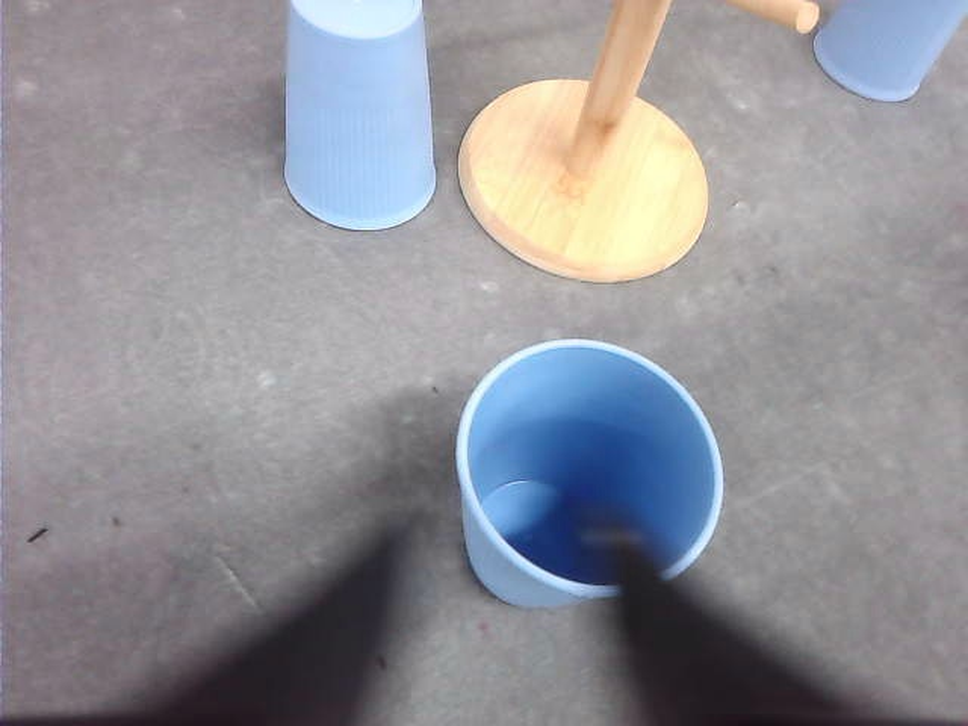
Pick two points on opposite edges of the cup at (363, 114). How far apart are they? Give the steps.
Actual size ~ 7.1 cm
Edges: (286, 114), (430, 114)
Size in pixels = 430 - 286 = 144 px
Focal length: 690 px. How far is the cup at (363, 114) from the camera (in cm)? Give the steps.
Distance from the camera = focal length * actual size / size in pixels = 690 * 7.1 / 144 = 34.0 cm
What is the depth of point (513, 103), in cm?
42.8
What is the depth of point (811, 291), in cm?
40.5
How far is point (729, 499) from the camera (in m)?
0.332
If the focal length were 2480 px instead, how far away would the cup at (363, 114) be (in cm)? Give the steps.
Distance from the camera = focal length * actual size / size in pixels = 2480 * 7.1 / 144 = 122.3 cm
